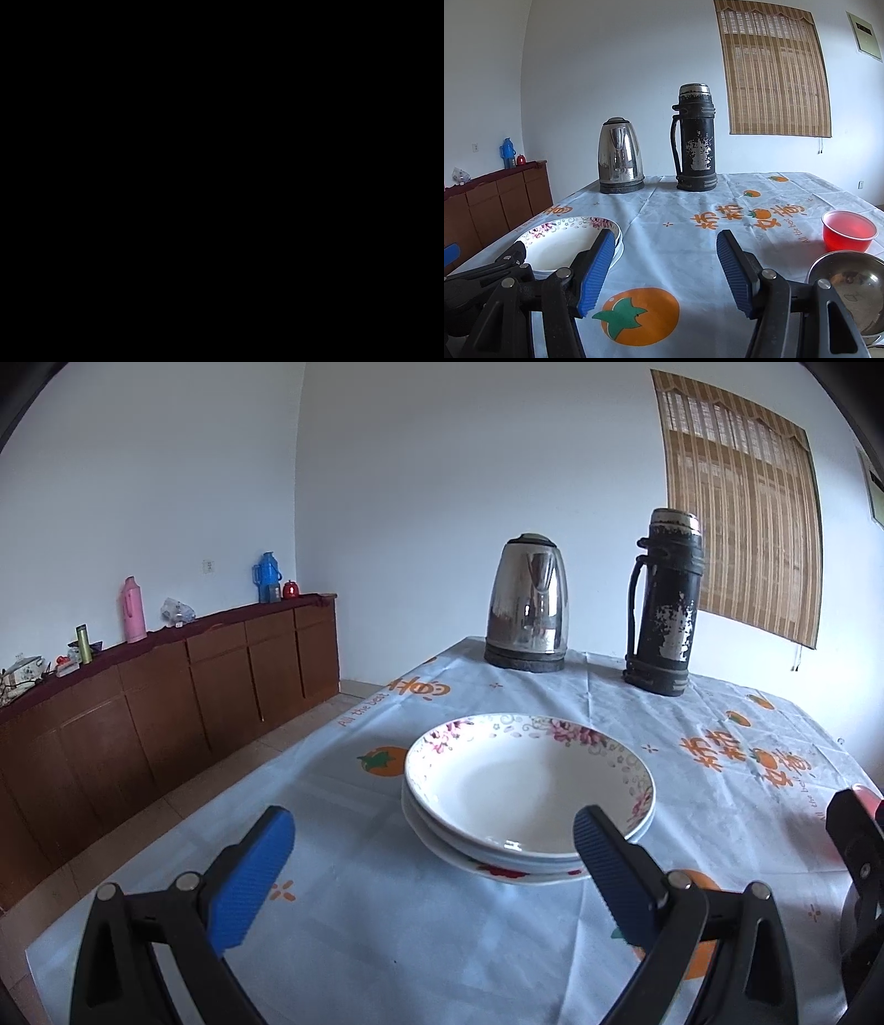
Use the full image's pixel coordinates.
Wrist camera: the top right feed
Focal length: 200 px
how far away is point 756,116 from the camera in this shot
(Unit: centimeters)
Point 756,116 has a depth from the camera of 174.7 centimeters.
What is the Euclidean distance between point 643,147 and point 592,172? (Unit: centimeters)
Measured point to point, point 643,147 and point 592,172 are 65.5 centimeters apart.
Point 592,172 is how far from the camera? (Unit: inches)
Point 592,172 appears at a camera distance of 84.7 inches.
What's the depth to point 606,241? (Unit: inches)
The distance between the lens and point 606,241 is 4.2 inches.
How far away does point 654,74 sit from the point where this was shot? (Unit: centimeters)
The estimated depth of point 654,74 from the camera is 178.1 centimeters.
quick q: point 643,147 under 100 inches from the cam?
yep
